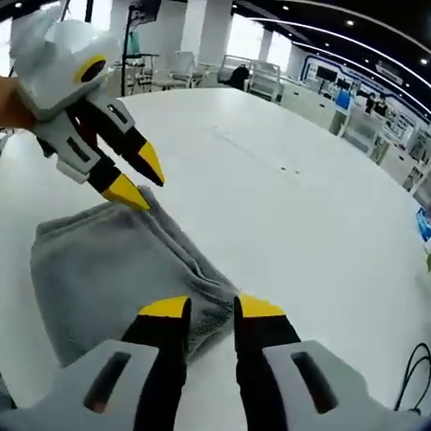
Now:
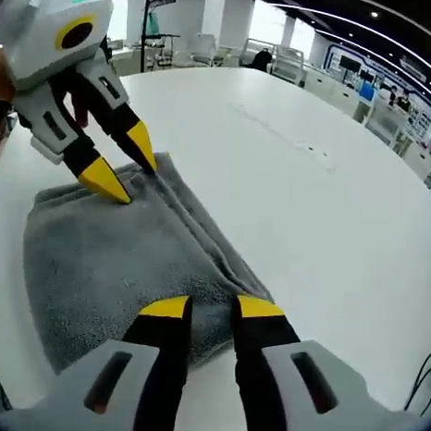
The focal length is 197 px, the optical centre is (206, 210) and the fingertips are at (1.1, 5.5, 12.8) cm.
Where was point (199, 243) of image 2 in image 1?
[185, 264]
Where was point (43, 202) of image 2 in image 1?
[44, 234]
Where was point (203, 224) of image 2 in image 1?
[185, 247]
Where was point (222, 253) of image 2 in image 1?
[205, 273]
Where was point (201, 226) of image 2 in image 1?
[183, 248]
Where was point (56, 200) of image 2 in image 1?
[56, 231]
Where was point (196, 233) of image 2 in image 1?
[180, 255]
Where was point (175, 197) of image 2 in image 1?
[157, 224]
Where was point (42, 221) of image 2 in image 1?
[45, 251]
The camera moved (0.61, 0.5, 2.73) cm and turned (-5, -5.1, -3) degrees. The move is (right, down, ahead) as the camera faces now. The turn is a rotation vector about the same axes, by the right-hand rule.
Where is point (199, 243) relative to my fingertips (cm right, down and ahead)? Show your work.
Same point in image 1: (185, 264)
Lens distortion: small
Corrected for the turn = (185, 264) rotated by (5, 5.1, 3) degrees = (201, 245)
Shift in x = 201 - 199 = 2 px, too small to triangulate
Estimated depth ≈ 14.9 cm
Right of the camera = (x - centre x) × depth / focal length = (199 - 206) × 14.9 / 197 = -0.5 cm
Down from the camera = (y - centre y) × depth / focal length = (243 - 210) × 14.9 / 197 = 2.5 cm
From the fingertips = (right, down, depth) - fingertips = (-0.5, 2.5, 14.9) - (1.1, 5.5, 12.8) = (-1.6, -3.0, 2.1) cm
Is that point where the fingertips would close? no
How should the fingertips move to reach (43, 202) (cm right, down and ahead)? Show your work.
Same point in image 1: (44, 234)
Lens distortion: significant, but it mostly cancels in the depth
Corrected for the turn = (44, 234) rotated by (5, 5.1, 3) degrees = (72, 208)
Shift in x = 72 - 43 = 29 px
Pixels from centre = 72 - 206 = -134 px
Depth = (focal length × move right - pixels from centre × move ahead) / shift = (197 × 0.61 - (-134) × 2.73) / 29 = (120.17 - (-365.82)) / 29 = 485.99 / 29 = 16.8 cm
Right of the camera ≈ -18.8 cm
Down from the camera ≈ -1.0 cm
From the fingertips = (right, down, depth) - fingertips = (-18.8, -1.0, 16.8) - (1.1, 5.5, 12.8) = (-19.9, -6.5, 4.0) cm
Is that point where the fingertips would close? no
